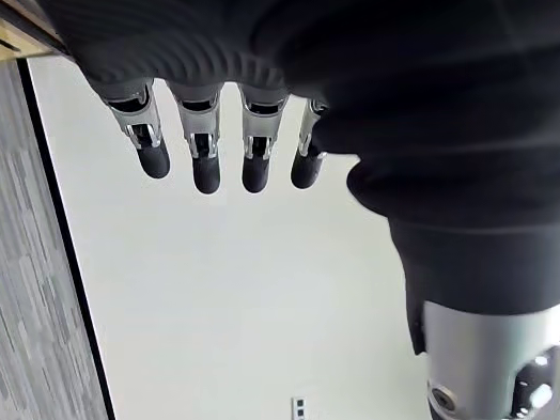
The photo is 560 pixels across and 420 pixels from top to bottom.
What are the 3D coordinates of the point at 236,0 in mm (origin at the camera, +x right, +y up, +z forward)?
(-10, 47, 77)

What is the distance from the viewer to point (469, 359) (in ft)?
0.422

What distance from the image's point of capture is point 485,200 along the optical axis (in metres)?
0.083

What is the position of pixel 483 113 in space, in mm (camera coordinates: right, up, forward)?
(45, 21, 75)

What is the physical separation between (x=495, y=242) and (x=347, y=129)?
5.3 centimetres

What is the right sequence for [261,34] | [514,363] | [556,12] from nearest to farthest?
1. [556,12]
2. [261,34]
3. [514,363]

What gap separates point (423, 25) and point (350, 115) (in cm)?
2.8

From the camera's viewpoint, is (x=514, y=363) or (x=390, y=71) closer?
(x=390, y=71)

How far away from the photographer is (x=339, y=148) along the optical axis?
0.351 feet

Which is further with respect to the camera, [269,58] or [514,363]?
[514,363]

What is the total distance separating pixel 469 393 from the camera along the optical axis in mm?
136

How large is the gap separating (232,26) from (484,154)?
2.70 inches

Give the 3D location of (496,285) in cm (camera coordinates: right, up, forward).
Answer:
(6.9, -2.4, 10.4)

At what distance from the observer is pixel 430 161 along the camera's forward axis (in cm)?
8.6

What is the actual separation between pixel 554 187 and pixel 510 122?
0.83 inches

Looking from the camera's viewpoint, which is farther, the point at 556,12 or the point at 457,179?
the point at 457,179

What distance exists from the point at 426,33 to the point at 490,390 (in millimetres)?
137

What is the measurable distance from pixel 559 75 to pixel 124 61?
4.44 inches

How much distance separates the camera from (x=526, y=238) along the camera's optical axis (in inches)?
3.56

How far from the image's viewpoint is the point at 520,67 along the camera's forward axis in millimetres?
70

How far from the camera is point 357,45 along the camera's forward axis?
0.249 ft

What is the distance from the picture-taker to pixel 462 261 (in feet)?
0.338

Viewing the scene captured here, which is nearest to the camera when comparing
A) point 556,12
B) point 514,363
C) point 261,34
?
point 556,12
